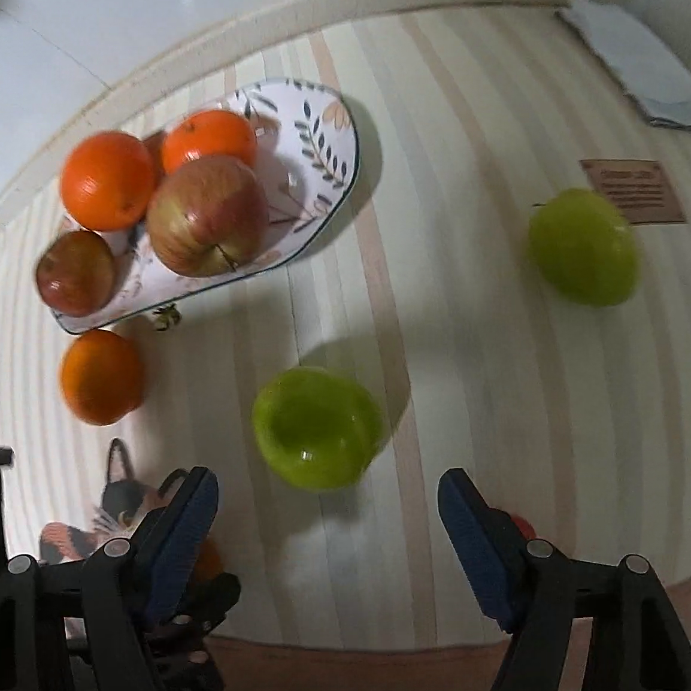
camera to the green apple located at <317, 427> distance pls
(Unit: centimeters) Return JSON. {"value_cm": 14.7}
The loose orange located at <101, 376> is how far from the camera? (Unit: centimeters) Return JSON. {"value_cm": 19.6}
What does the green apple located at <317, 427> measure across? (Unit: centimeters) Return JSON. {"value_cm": 5.7}
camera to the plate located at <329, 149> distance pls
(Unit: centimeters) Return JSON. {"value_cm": 19.1}
